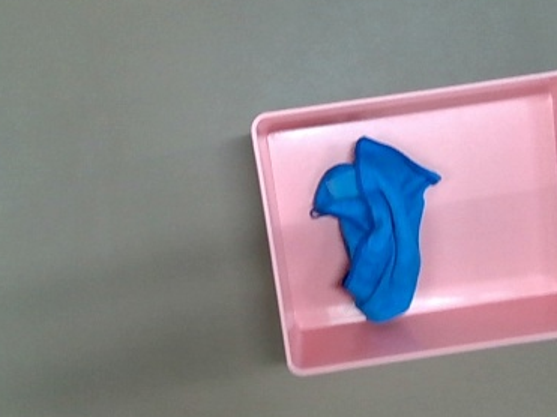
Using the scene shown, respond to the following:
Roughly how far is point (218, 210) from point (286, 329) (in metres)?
0.150

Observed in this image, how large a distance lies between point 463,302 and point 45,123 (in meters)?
0.479

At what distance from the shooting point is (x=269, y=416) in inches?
25.13

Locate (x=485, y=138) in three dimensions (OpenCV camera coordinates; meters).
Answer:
(0.215, -0.072, 0.603)

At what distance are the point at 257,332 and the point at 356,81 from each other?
0.933 feet

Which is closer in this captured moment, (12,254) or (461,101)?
(461,101)

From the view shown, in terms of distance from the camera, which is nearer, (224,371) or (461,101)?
(461,101)

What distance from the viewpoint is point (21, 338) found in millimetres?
631

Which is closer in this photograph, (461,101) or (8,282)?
(461,101)

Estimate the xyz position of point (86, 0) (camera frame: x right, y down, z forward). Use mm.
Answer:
(-191, -206, 592)

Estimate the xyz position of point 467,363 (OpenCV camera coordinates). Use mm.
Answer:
(209, 172, 629)

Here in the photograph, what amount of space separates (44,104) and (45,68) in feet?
0.118

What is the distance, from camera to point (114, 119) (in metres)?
0.604

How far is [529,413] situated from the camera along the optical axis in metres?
0.635

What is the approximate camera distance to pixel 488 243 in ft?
2.019

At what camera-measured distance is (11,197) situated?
0.614m

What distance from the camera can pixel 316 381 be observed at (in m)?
0.633

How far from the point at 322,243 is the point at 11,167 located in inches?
13.18

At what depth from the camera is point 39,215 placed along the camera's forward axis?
0.616m

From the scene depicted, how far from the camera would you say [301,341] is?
603mm

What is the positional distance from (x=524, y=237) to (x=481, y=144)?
4.37 inches
